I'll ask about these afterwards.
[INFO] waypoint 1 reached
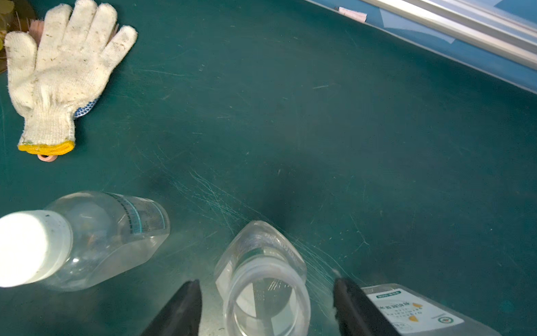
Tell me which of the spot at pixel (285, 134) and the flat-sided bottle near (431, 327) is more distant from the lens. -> the spot at pixel (285, 134)
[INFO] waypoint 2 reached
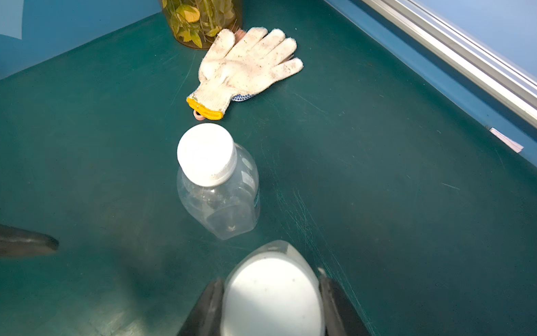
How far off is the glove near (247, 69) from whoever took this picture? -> 37.8 centimeters
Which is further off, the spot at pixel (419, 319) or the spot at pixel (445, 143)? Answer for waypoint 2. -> the spot at pixel (445, 143)
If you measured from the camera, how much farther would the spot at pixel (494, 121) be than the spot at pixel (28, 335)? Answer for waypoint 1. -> 11.5 centimeters
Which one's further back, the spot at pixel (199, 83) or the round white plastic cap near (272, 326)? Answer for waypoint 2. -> the spot at pixel (199, 83)
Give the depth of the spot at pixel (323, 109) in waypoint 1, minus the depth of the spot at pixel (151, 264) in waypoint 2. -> 7.1 centimeters
